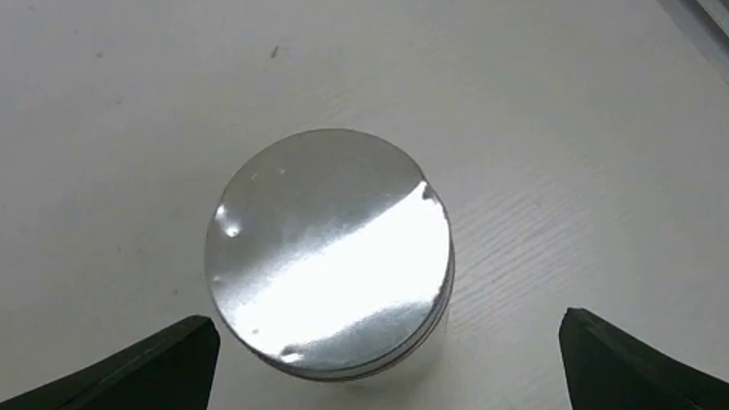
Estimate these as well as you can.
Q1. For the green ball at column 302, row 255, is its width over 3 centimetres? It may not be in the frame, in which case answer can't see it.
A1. can't see it

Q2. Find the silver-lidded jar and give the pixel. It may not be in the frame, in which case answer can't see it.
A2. column 330, row 251

